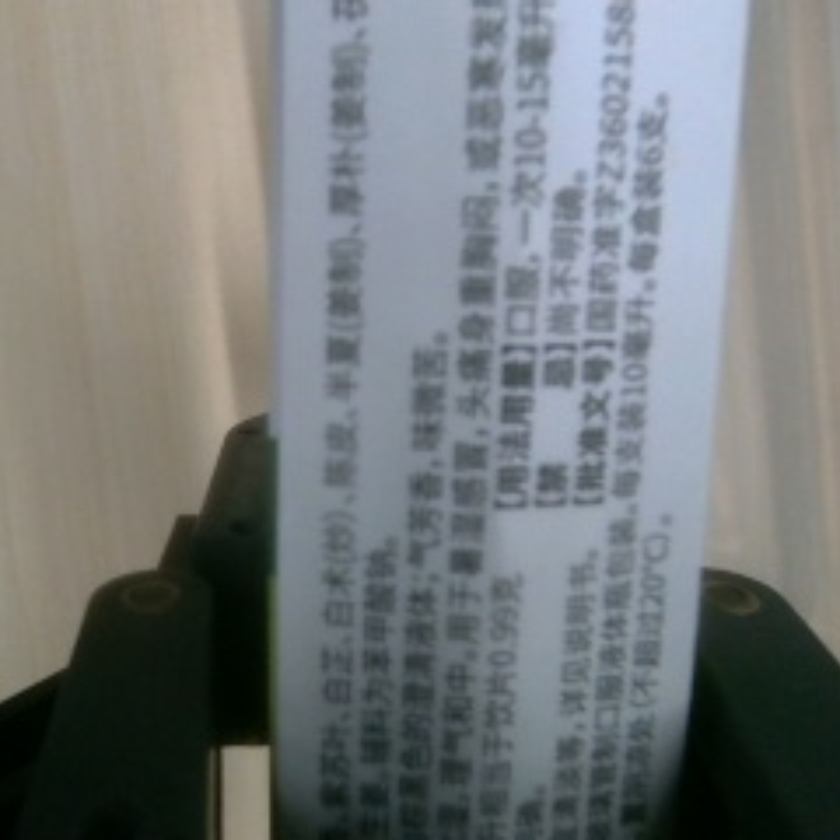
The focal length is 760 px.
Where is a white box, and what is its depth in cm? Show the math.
Position in the image: (509, 334)
Endpoints: (278, 415), (708, 422)
Apparent span = √((708 - 278)² + (422 - 415)²) = 430 px
Real span ≈ 3.4 cm
Depth = focal length · real span / apparent span = 760 · 3.4 / 430 = 6.0 cm
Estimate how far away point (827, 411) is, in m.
0.326
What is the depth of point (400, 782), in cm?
6.5
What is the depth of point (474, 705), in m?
0.064
